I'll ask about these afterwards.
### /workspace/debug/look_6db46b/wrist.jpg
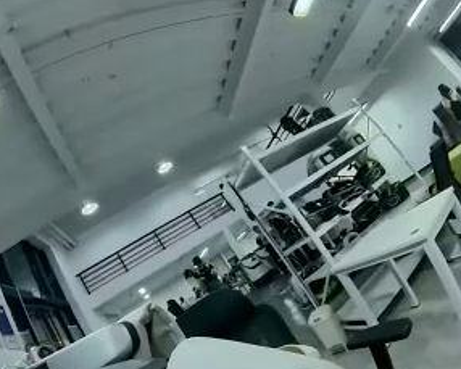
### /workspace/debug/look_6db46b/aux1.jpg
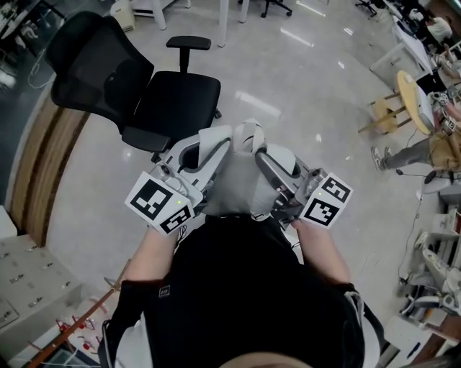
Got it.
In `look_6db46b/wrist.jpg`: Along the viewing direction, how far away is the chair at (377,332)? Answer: The camera is separated from the chair at (377,332) by 0.6 m.
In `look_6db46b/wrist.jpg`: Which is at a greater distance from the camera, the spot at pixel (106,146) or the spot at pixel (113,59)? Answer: Checking the spot at pixel (106,146) against the spot at pixel (113,59), the farther from the camera turns out to be the spot at pixel (106,146).
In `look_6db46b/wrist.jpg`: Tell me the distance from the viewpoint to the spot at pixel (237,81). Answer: The estimated depth of the spot at pixel (237,81) from the camera is 2.7 m.
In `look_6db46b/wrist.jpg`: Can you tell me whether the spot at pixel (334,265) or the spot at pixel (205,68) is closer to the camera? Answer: Between the spot at pixel (205,68) and the spot at pixel (334,265), the nearer to the camera turns out to be the spot at pixel (334,265).
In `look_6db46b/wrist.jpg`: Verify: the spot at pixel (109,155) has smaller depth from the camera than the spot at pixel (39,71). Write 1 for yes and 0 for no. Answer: 0
